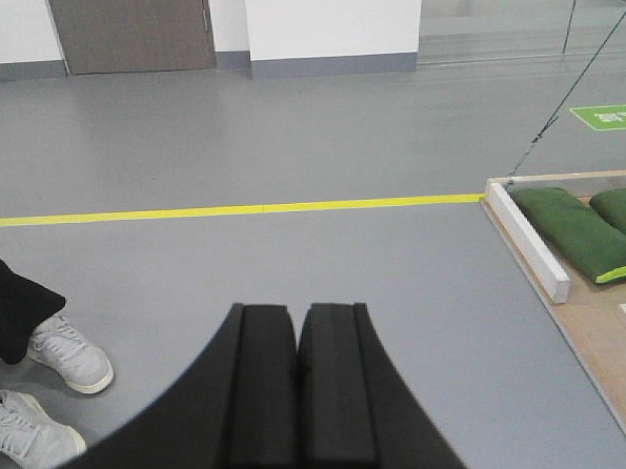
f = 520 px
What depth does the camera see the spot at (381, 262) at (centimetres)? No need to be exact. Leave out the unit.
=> 153
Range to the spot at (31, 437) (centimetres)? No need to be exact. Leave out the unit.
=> 100
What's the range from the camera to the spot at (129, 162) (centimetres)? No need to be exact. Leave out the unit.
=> 214
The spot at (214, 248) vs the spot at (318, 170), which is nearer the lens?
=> spot at (214, 248)
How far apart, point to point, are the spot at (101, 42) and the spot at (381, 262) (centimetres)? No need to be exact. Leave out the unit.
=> 244
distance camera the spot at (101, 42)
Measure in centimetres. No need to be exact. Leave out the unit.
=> 304
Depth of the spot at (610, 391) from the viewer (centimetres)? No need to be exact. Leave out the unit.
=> 112
